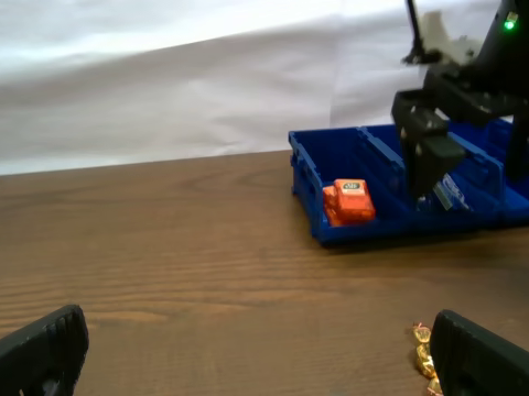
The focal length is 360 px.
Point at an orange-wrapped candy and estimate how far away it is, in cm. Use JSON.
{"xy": [349, 202], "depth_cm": 38.7}
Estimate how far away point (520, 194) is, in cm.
44.9
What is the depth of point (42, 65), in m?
0.527
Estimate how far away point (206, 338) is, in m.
0.301
